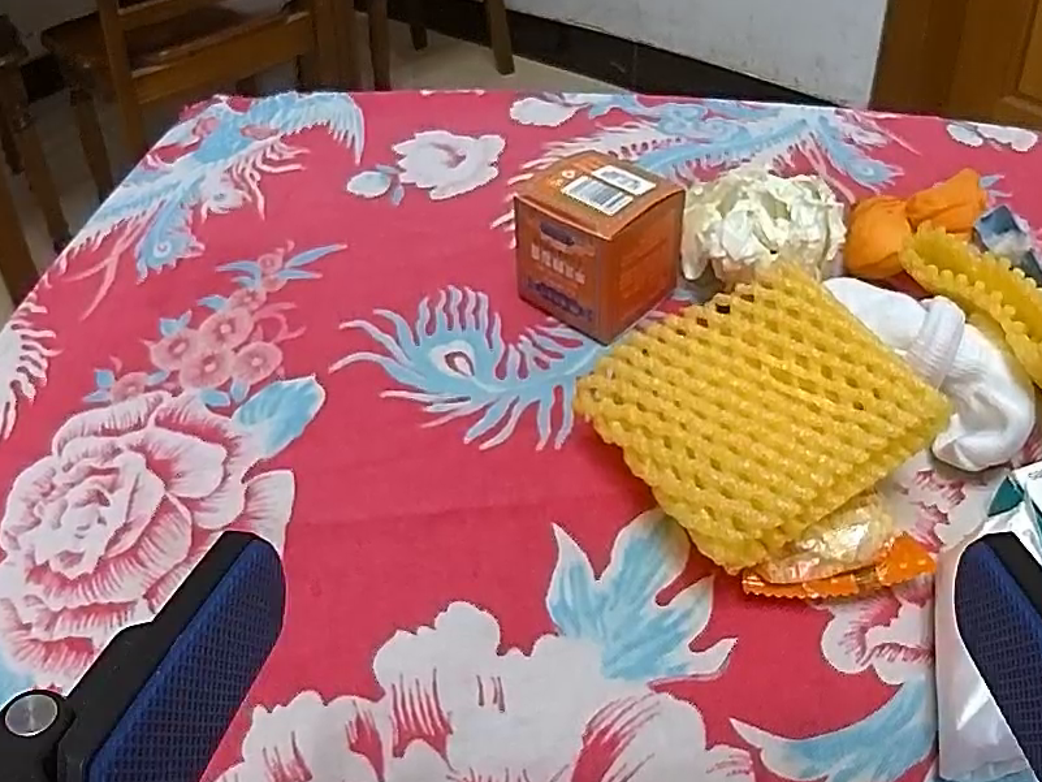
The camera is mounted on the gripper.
The small orange cardboard box at (597, 224) width?
Answer:
6.5 centimetres
